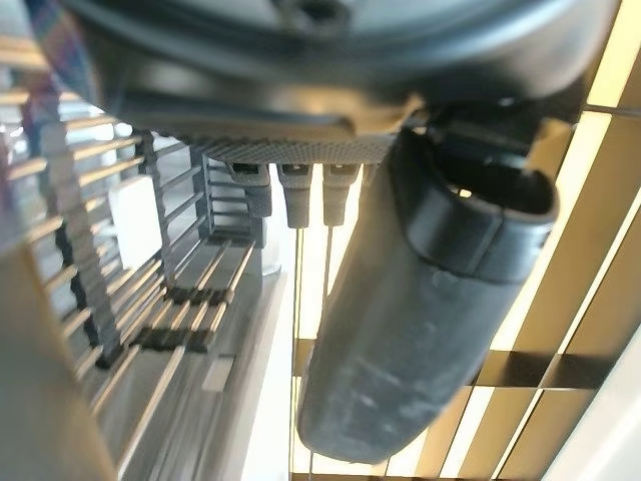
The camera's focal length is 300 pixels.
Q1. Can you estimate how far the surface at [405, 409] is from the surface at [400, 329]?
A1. About 24mm.

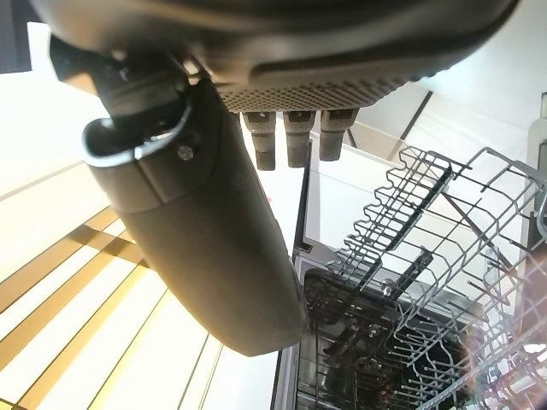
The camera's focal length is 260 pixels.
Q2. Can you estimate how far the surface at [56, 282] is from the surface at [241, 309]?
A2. About 1103mm.

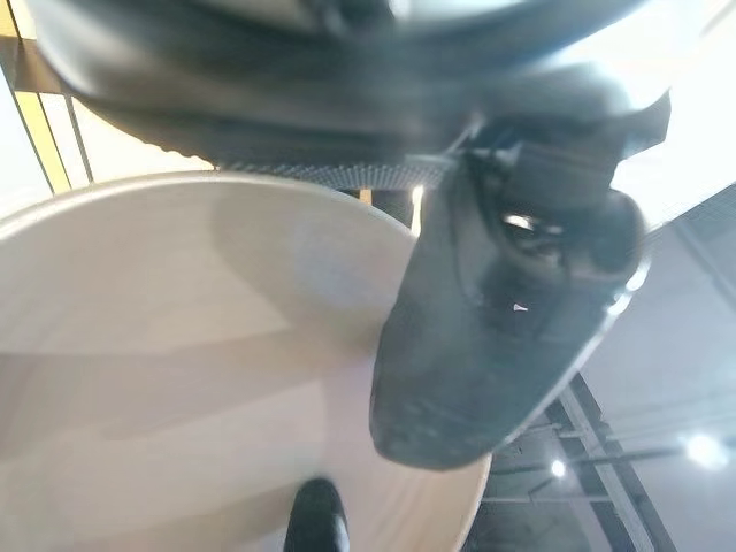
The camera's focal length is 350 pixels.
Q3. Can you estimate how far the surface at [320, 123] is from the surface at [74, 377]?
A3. About 62mm.

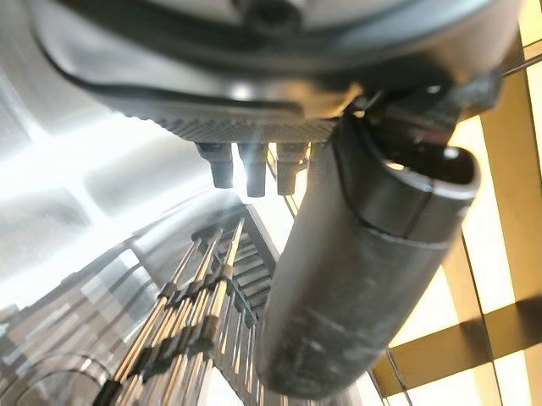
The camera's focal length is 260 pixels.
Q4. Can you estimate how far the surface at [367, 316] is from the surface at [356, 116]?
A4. About 45mm.

